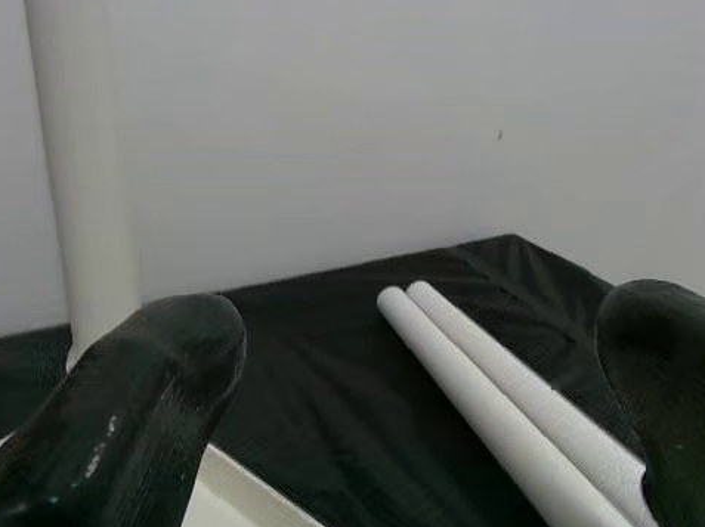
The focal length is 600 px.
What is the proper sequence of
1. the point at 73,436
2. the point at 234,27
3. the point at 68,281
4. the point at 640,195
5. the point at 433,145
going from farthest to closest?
the point at 640,195 → the point at 433,145 → the point at 234,27 → the point at 68,281 → the point at 73,436

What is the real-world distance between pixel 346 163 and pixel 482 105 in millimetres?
166

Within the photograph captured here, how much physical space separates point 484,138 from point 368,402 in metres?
0.325

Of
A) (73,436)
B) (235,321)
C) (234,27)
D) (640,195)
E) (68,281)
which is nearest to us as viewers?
(73,436)

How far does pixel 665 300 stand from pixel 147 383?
0.070m

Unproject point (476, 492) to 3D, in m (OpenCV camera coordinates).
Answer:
(0.077, 0.143, 0.368)

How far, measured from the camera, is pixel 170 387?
0.071 m

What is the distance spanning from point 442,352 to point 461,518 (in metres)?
0.139

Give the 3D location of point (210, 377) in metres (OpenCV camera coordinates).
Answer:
(-0.020, 0.016, 0.084)

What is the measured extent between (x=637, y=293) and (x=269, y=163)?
1.423ft

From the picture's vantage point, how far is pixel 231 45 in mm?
445

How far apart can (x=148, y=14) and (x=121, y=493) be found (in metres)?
0.415

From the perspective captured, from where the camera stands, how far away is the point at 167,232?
476 mm

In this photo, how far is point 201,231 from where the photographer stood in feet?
1.613

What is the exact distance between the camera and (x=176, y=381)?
0.241 feet

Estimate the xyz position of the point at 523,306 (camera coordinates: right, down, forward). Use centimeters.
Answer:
(17.8, 4.5, 61.7)

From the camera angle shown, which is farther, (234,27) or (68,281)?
(234,27)

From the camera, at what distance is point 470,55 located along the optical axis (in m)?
0.566

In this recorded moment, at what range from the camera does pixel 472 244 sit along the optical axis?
69.7 cm

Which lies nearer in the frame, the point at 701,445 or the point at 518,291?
the point at 701,445

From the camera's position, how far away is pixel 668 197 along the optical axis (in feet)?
2.726

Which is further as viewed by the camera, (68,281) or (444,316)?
(444,316)

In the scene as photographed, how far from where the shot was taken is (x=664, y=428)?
0.080 metres
